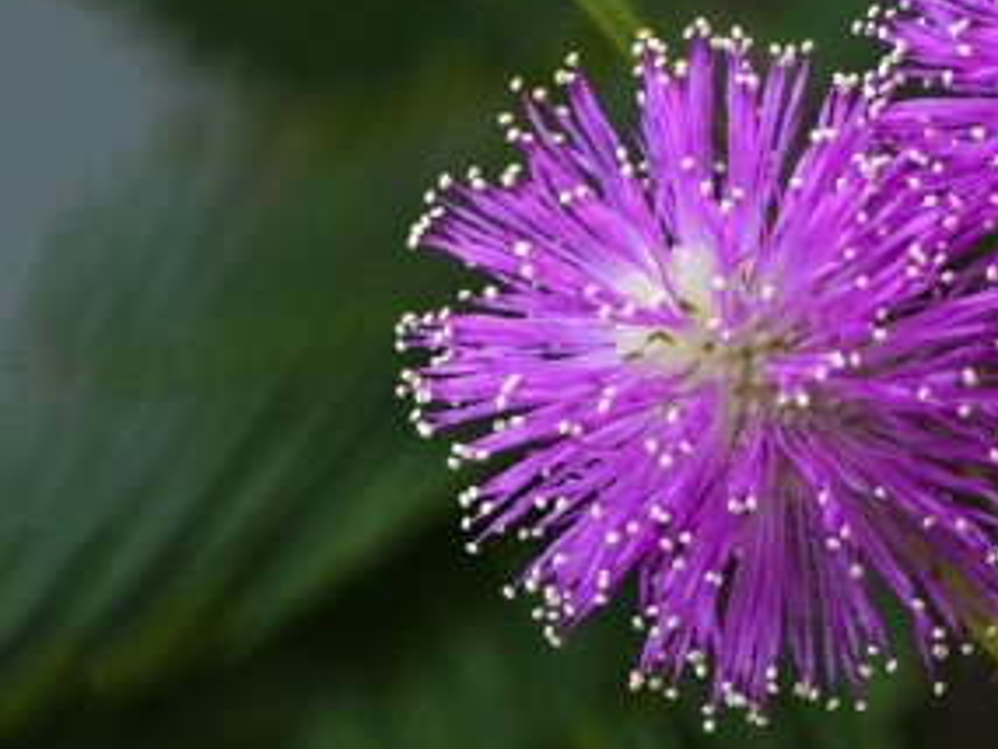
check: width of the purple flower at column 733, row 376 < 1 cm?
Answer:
no
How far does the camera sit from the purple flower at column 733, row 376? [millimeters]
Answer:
About 85 mm from the camera.
